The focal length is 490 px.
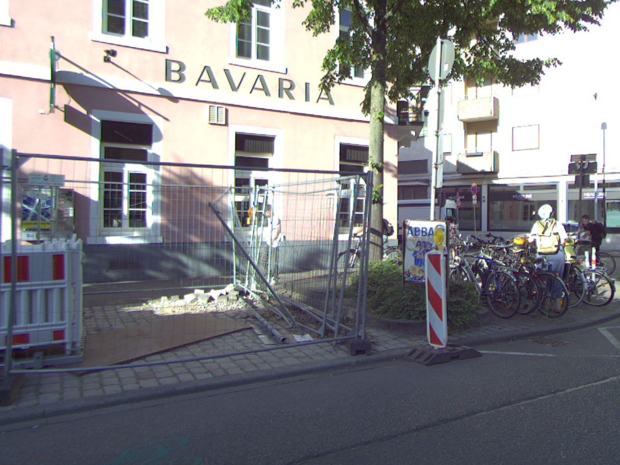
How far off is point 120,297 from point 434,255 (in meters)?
5.78

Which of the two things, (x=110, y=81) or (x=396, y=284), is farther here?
(x=110, y=81)

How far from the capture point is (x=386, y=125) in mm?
14317

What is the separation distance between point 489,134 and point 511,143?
1.72 meters

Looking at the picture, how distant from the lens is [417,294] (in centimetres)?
679

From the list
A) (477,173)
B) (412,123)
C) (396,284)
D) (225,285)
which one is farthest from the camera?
(477,173)

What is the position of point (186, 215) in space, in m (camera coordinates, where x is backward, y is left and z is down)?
(-11.81, 2.90, -0.39)

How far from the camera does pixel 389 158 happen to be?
14.4 meters

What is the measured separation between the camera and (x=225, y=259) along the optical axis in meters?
12.3

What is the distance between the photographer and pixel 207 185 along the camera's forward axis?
12013 mm

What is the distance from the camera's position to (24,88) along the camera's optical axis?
10.3 metres

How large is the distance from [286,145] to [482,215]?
1820 cm

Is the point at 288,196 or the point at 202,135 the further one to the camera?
the point at 288,196

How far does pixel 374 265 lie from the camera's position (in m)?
8.22

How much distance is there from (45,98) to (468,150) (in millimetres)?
21995

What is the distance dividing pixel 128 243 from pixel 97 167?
5.70 ft

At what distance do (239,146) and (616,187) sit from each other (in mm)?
20127

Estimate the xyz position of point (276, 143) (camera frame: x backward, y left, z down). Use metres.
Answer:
(-12.80, 0.85, -2.23)

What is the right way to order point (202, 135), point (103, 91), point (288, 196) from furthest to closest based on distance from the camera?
point (288, 196), point (202, 135), point (103, 91)

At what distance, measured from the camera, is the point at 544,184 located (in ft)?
99.8

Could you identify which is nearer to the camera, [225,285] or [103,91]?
[225,285]

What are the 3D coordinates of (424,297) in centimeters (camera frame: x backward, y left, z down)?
(-564, -133, 72)

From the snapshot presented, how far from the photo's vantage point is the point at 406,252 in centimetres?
697
